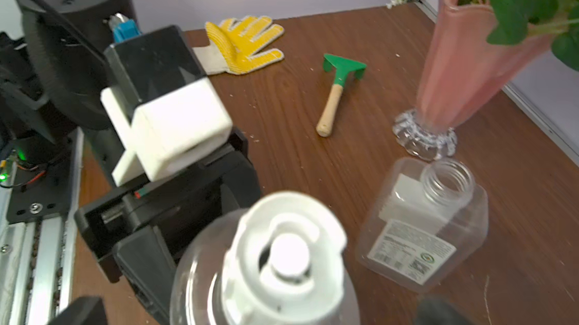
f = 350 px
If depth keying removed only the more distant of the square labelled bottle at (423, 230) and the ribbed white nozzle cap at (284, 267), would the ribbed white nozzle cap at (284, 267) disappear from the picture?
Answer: No.
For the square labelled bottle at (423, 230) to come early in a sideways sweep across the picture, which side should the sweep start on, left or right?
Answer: Right.
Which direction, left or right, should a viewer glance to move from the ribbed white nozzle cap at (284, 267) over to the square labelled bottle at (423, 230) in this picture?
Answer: Right.
